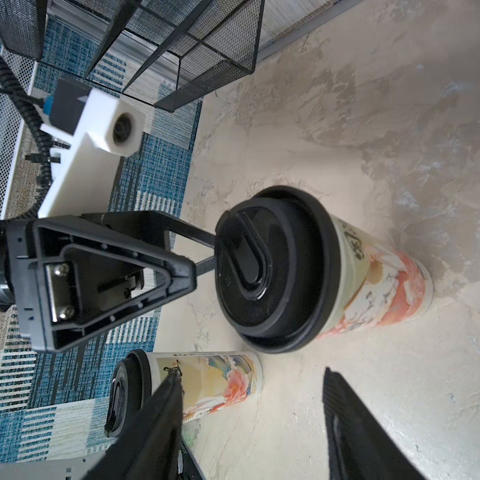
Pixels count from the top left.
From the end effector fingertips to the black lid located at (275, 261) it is 6 cm.
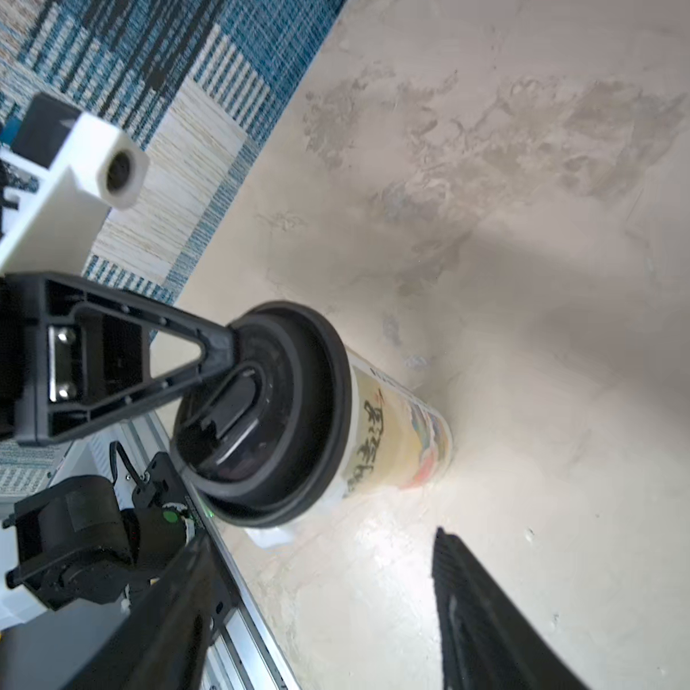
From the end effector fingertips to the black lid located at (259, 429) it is 6 cm.
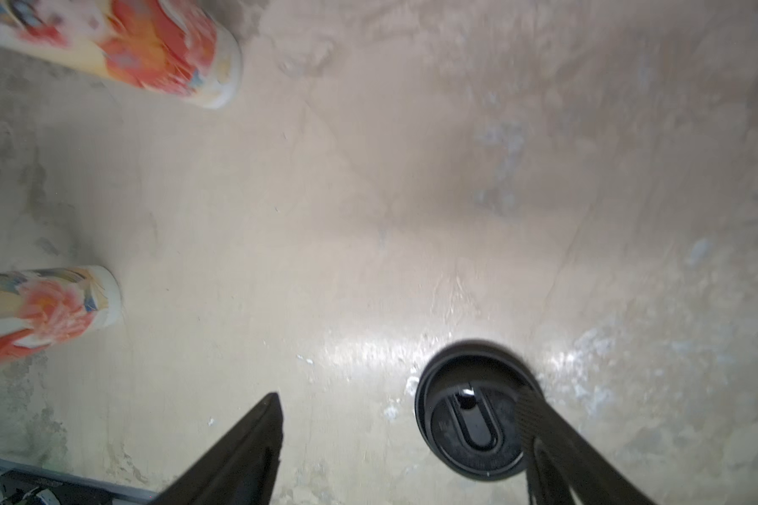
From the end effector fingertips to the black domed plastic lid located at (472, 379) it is 11 cm.
